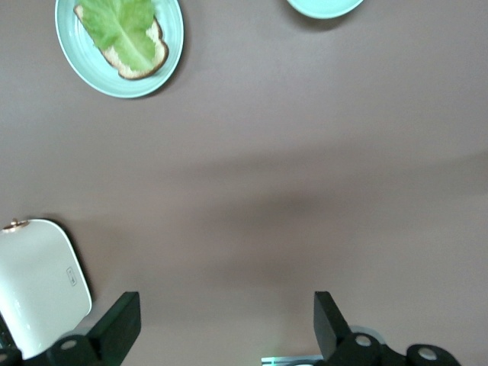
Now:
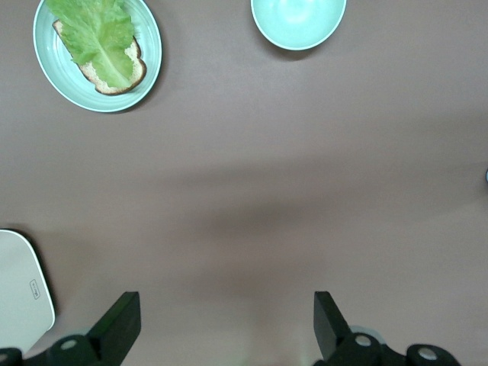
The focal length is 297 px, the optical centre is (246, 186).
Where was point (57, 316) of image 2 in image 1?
[94, 301]
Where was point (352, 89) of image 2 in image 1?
[389, 59]
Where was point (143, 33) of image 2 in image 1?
[164, 12]
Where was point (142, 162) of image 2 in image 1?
[168, 148]
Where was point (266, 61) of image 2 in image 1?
[294, 33]
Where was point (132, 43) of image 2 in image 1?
[153, 23]
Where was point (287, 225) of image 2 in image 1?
[319, 208]
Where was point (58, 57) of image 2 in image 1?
[80, 44]
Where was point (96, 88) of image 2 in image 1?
[119, 73]
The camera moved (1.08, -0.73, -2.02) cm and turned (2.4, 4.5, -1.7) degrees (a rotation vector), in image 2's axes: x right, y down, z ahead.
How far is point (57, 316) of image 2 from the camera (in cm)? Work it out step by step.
Same point in image 1: (94, 301)
Lens distortion: small
Corrected for the turn = (94, 301) rotated by (-2.4, -4.5, 1.7) degrees = (56, 316)
Disparity in x = 56 - 57 = -1 px, too small to triangulate
Depth by eye ≈ 62.0 cm
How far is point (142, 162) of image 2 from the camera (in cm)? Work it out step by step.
Same point in image 1: (168, 148)
Lens distortion: small
Corrected for the turn = (168, 148) rotated by (-2.4, -4.5, 1.7) degrees = (144, 157)
Disparity in y = 157 - 162 = -5 px, too small to triangulate
Depth by eye ≈ 53.2 cm
